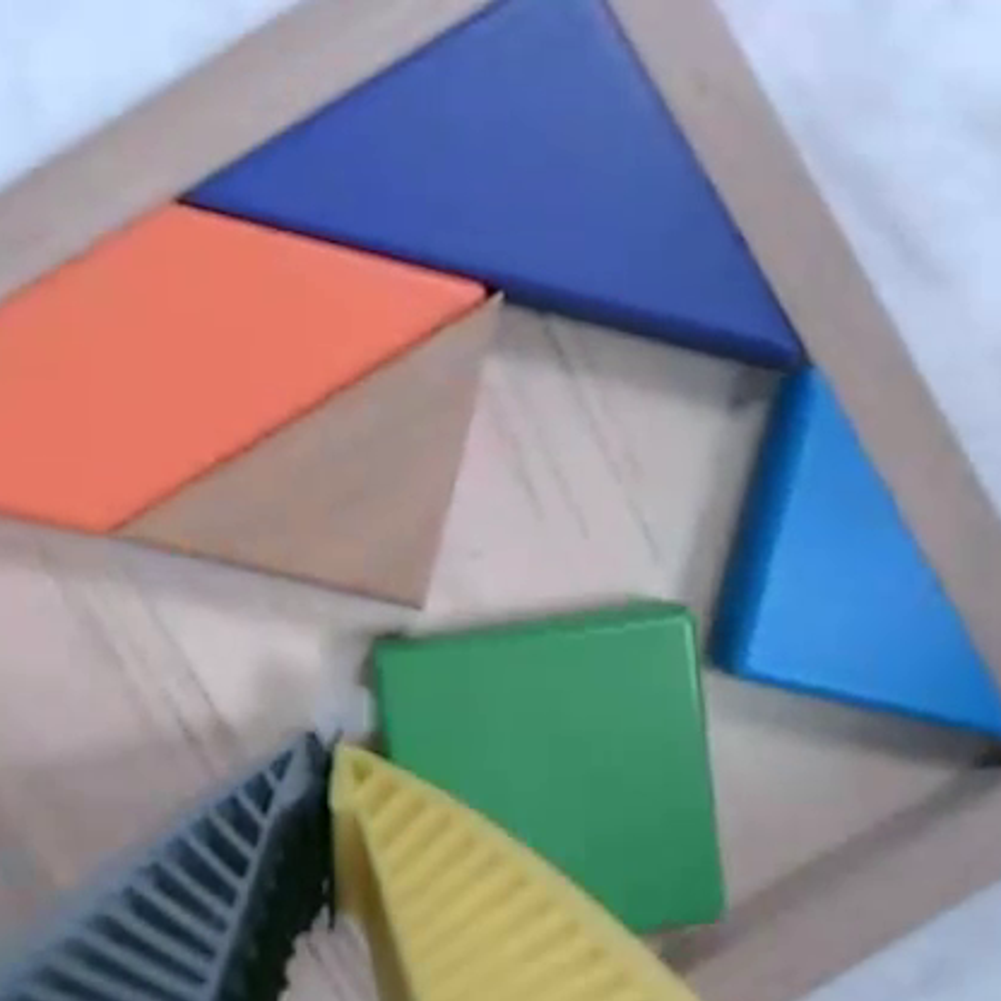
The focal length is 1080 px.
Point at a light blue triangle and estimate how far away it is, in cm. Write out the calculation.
Position in the image: (838, 578)
Opposite edges: (725, 670), (924, 556)
Size in the image = sqrt((924 - 725)^2 + (670 - 556)^2) = 229 px
True size ≈ 2.5 cm
Distance from the camera = focal length * true size / size in the image = 1080 * 2.5 / 229 = 11.8 cm
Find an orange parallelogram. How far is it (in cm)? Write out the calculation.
Position in the image: (114, 359)
Opposite edges: (63, 265), (194, 478)
Size in the image = sqrt((194 - 63)^2 + (478 - 265)^2) = 250 px
True size ≈ 2.5 cm
Distance from the camera = focal length * true size / size in the image = 1080 * 2.5 / 250 = 10.8 cm
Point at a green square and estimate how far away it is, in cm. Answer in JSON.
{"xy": [549, 747], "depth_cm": 12.0}
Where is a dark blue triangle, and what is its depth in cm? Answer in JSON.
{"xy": [525, 181], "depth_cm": 11.2}
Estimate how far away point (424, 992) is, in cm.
8.9
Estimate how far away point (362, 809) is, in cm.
11.1
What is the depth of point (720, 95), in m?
0.113
